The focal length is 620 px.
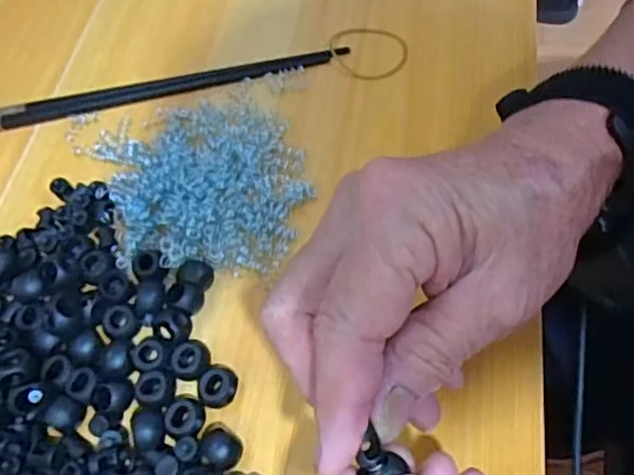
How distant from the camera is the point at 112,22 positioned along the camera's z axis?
1.427 ft

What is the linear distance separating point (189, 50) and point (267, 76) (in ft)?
0.22

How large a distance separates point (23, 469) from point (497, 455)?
0.659 ft

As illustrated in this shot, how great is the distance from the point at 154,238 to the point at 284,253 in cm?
6.6

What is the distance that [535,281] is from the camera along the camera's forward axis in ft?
0.64

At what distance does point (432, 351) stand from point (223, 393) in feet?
0.41

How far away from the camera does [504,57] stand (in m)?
0.37

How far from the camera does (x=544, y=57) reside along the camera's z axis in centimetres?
102.9

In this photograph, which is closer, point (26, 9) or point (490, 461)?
point (490, 461)

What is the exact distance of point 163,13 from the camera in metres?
0.44

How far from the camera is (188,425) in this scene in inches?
11.37

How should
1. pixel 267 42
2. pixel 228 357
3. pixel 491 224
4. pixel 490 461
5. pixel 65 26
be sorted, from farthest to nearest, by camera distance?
pixel 65 26
pixel 267 42
pixel 228 357
pixel 490 461
pixel 491 224

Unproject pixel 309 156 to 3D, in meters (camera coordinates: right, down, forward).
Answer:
(-0.003, -0.047, 0.353)

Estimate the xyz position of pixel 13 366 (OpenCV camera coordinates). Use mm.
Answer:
(-132, 56, 301)

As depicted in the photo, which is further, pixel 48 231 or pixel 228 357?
pixel 48 231

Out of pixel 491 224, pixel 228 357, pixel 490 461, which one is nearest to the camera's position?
pixel 491 224

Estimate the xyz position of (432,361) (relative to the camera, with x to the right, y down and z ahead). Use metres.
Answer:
(0.038, 0.040, 0.203)

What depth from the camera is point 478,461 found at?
0.27 m

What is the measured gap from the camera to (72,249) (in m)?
0.34

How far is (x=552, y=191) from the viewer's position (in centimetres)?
19.8

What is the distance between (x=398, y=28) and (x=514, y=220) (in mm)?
239

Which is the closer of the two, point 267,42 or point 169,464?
point 169,464

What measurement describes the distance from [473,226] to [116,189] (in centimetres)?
22.5
